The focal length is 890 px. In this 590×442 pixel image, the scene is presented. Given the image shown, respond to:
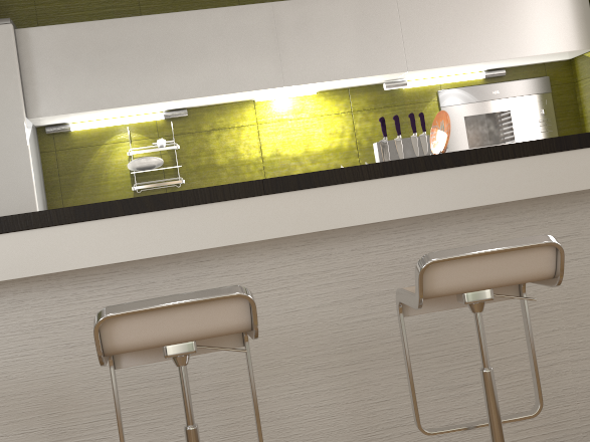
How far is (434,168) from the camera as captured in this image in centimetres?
297

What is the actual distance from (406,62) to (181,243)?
6.89 feet

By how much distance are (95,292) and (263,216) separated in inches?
24.6

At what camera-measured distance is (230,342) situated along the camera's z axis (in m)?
2.63

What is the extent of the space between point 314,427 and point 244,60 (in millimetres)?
1985

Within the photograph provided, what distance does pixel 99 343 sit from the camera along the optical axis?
2190 mm

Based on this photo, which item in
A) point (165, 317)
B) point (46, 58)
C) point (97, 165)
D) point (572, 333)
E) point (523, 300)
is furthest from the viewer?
point (97, 165)

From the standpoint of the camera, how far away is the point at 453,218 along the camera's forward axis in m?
3.20

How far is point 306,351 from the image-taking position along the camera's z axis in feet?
10.2

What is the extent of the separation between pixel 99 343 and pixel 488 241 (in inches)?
62.2

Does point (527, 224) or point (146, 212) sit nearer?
point (146, 212)

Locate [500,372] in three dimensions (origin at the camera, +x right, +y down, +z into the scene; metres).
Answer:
(0.74, 0.54, 3.22)

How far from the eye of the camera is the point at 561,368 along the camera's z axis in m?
3.26

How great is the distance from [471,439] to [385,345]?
18.2 inches

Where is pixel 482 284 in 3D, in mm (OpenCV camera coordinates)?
(506, 171, 2400)

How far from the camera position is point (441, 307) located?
2.74 metres

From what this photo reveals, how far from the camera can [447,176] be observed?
299 centimetres

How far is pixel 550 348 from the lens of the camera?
3.25 m

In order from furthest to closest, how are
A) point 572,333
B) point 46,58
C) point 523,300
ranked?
1. point 46,58
2. point 572,333
3. point 523,300

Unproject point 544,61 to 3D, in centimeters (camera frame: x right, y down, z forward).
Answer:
(139, -89, 492)

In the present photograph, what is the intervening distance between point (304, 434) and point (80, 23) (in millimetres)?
2288

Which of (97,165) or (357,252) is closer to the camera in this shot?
(357,252)
